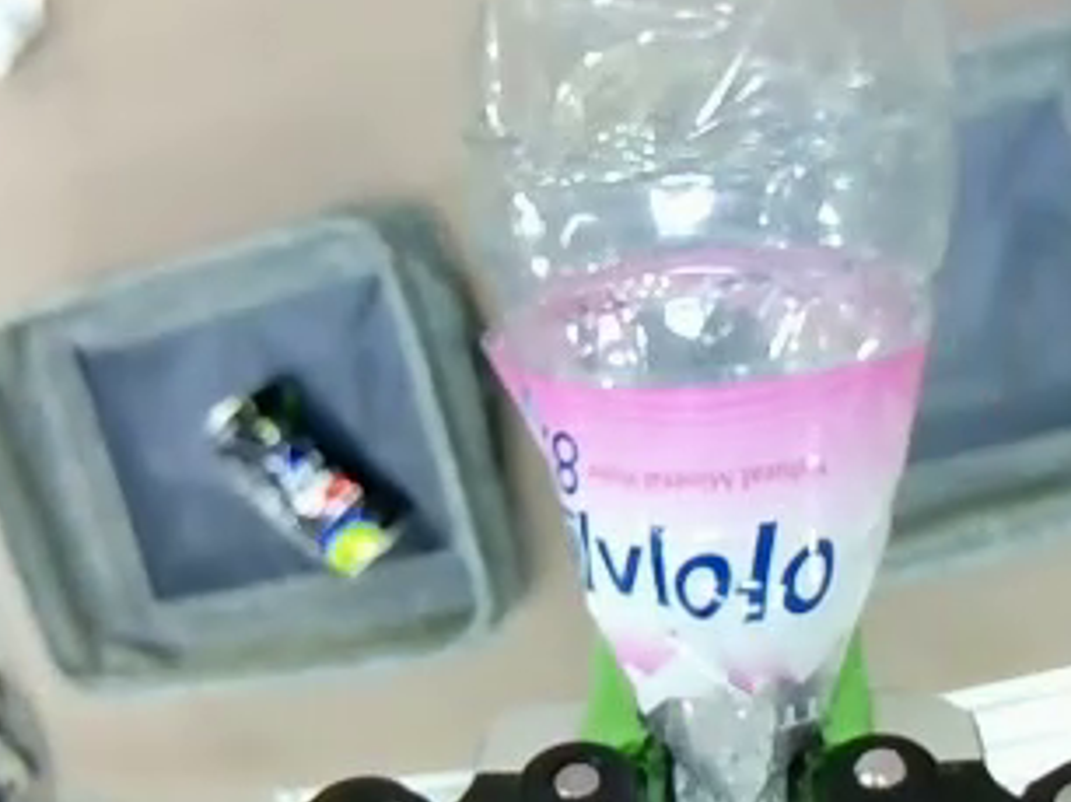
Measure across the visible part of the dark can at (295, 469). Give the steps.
Physical size ≈ 10.9 cm
Opposite edges: (234, 399), (372, 558)
Size in pixels = √((372 − 234)² + (558 − 399)²) = 211 px
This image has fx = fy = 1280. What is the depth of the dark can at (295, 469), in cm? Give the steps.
Distance from the camera = focal length × physical size / size in pixels = 1280 × 10.9 / 211 = 66.1 cm
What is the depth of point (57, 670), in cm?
66.1
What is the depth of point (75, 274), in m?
0.705
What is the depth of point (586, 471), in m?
0.108
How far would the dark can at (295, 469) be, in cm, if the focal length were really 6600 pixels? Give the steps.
Distance from the camera = focal length × physical size / size in pixels = 6600 × 10.9 / 211 = 340.9 cm
